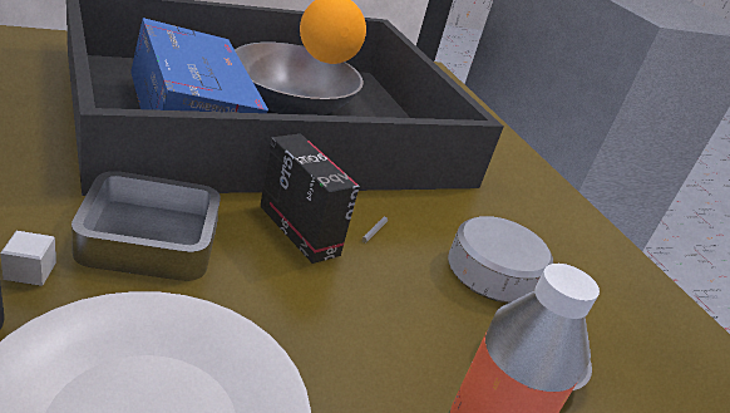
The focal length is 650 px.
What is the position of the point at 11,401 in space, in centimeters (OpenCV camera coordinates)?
(-19.5, 10.7, 34.6)

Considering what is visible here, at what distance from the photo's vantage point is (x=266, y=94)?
69.1cm

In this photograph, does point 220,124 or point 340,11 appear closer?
point 220,124

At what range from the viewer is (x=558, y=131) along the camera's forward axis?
5.122 feet

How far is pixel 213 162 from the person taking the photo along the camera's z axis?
22.18 inches

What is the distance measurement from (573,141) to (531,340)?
1251 mm

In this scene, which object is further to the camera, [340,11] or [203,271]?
[340,11]

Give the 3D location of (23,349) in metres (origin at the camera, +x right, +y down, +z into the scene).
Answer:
(-0.200, 0.084, 0.369)

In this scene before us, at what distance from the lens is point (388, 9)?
1.07 m

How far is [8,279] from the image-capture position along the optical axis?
1.419ft

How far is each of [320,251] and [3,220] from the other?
24.5 cm

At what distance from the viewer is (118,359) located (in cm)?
39.6

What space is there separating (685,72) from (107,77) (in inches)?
46.50

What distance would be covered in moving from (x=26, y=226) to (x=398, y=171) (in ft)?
1.11

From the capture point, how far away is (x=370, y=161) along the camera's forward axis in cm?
62.9

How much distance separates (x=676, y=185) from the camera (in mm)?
1614
